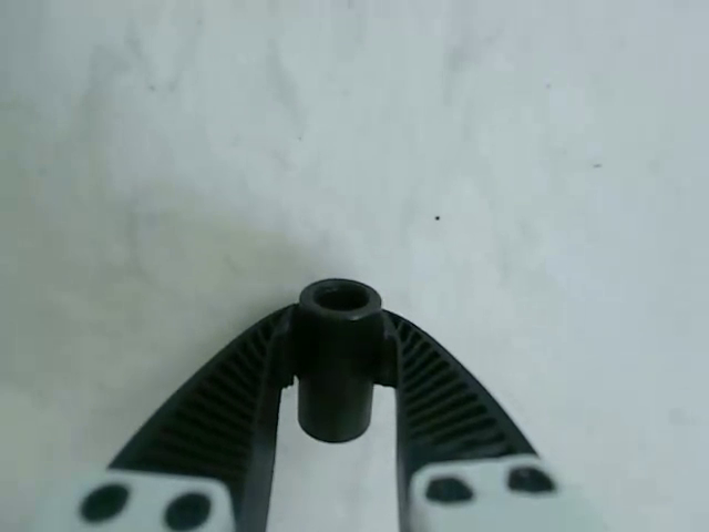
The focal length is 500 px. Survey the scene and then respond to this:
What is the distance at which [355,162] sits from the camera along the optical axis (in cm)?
13.5

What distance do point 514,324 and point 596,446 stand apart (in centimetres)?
5.5

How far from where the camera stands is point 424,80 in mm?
137

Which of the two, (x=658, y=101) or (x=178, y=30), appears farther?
(x=658, y=101)

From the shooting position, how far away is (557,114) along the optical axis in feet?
0.48

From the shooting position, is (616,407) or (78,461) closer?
(78,461)

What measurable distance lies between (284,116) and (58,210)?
0.192 ft

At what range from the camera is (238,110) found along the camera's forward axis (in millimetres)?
126

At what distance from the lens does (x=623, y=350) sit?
0.541 feet

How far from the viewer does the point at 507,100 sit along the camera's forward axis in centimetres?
14.4

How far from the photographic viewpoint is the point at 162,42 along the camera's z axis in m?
0.12

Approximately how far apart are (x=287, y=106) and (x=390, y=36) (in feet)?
0.11

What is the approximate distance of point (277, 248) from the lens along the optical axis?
0.13 m

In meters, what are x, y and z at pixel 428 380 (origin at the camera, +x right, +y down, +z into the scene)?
(0.013, 0.024, 0.104)

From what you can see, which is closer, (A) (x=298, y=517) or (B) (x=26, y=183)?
(B) (x=26, y=183)

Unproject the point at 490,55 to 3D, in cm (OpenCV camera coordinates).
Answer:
(3.5, -5.9, 14.1)

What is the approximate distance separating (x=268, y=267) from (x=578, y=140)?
3.85 inches

